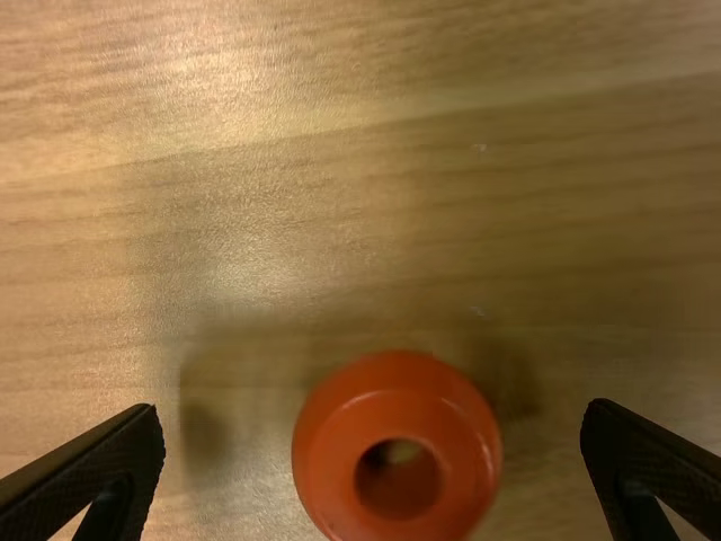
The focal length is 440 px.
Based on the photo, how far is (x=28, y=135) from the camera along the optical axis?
0.095 metres

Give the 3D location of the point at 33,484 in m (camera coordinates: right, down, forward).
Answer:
(-0.045, 0.029, 0.059)

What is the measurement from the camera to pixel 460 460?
8.2 centimetres

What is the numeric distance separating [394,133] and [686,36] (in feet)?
0.208

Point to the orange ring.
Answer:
[398,451]

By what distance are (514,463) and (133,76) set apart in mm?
122

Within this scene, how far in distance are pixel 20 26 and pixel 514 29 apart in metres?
0.104

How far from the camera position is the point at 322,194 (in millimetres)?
96

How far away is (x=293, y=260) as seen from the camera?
0.321ft

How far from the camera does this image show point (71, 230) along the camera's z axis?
0.321ft

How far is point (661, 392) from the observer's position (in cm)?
10.0

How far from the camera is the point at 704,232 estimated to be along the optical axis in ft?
0.314

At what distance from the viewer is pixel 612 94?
92mm

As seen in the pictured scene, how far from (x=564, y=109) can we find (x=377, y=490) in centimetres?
8.9

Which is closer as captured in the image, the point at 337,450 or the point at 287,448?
the point at 337,450

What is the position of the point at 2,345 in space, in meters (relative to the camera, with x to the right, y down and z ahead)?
(-0.084, 0.018, 0.102)
